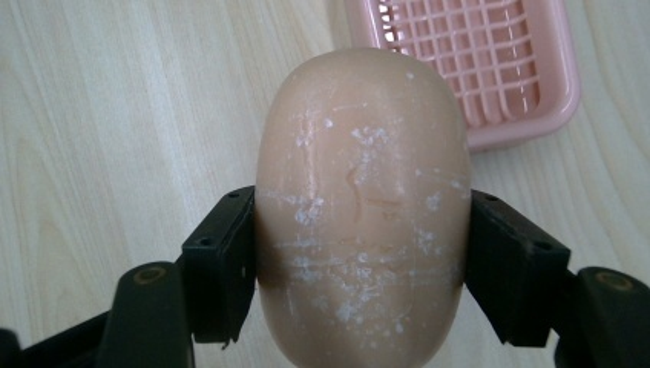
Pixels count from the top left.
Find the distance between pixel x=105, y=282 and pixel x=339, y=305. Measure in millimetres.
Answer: 153
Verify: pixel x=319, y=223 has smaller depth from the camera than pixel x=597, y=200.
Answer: Yes.
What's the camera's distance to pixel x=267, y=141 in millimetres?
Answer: 76
